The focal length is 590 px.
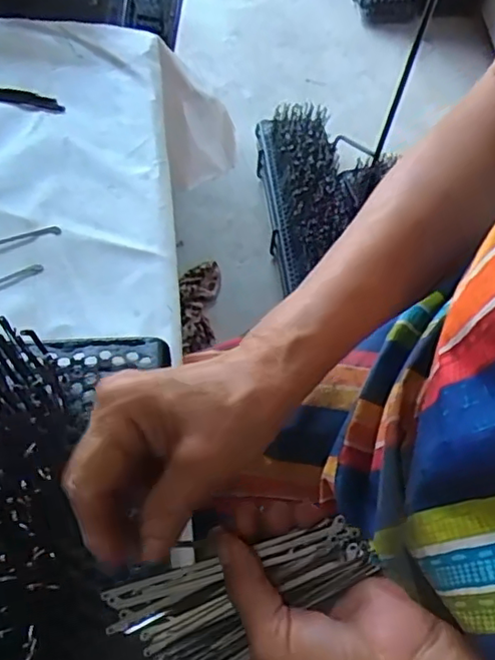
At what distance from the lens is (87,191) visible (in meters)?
0.577

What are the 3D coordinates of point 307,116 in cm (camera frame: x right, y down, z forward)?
(12.6, -44.8, 130.1)

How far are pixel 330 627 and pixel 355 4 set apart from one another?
1.781 meters

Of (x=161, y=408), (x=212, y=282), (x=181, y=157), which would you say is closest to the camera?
(x=161, y=408)

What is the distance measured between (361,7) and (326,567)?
1728mm

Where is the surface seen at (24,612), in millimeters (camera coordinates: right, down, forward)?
(-117, 148, 293)

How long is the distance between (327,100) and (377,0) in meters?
0.398

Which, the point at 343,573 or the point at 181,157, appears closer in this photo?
the point at 343,573

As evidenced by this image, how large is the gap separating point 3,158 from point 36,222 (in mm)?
89

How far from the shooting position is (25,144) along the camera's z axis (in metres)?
0.599

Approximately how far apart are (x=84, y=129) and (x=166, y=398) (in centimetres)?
45.3

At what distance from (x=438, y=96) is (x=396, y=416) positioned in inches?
56.27

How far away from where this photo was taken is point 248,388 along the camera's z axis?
263mm

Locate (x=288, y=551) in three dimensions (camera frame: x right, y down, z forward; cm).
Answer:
(2.0, 11.1, 28.4)

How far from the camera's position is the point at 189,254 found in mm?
1211

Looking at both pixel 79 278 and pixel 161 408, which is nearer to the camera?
pixel 161 408

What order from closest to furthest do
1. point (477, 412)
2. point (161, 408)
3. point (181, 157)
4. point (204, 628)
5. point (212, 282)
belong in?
point (477, 412) → point (161, 408) → point (204, 628) → point (181, 157) → point (212, 282)

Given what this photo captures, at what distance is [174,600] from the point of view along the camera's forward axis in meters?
0.280

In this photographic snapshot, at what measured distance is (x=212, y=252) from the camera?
1229 millimetres

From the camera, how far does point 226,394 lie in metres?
0.259

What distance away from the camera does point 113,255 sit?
0.537 metres

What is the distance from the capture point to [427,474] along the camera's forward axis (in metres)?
0.248

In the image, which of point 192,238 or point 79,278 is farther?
point 192,238
